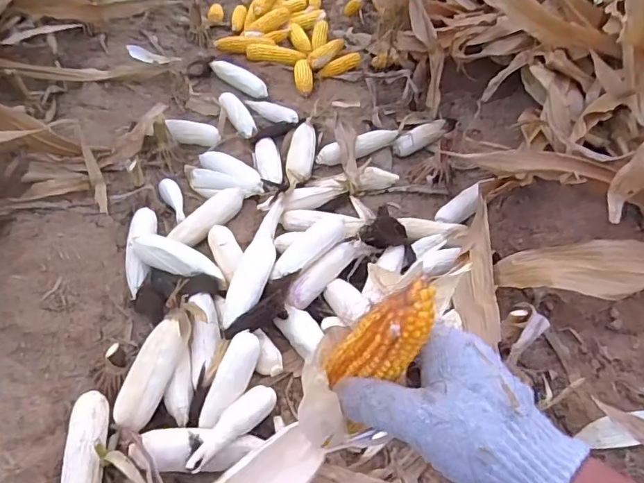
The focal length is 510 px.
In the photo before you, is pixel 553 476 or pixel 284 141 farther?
pixel 284 141

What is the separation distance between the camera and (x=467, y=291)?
956 mm

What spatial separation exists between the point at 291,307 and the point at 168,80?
0.886 meters

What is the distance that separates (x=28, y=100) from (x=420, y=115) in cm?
105.2

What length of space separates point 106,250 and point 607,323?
0.983 metres

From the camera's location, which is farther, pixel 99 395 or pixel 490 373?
pixel 99 395

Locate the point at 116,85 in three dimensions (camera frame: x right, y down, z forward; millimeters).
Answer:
(-563, -428, 1398)

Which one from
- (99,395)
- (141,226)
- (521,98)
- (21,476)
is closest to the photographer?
(21,476)

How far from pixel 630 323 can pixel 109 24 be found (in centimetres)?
166.3

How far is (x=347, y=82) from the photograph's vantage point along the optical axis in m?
1.532

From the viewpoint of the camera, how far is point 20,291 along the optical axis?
36.70 inches

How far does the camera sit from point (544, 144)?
1.180m

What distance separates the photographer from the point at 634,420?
677mm

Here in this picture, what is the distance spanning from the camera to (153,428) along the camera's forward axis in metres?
0.815

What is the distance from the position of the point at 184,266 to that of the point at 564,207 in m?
0.846

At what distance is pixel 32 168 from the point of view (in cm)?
110.7

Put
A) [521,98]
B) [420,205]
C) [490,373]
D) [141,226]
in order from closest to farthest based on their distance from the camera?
[490,373] → [141,226] → [420,205] → [521,98]

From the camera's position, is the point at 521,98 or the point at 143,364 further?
the point at 521,98

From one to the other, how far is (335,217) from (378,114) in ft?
1.712

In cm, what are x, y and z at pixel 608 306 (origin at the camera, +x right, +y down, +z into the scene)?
(54.3, 12.3, 96.3)

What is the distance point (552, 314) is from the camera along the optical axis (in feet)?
3.307

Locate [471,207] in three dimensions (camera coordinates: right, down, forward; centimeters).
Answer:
(33.6, -7.7, 114.4)

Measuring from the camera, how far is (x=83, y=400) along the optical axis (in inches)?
31.49
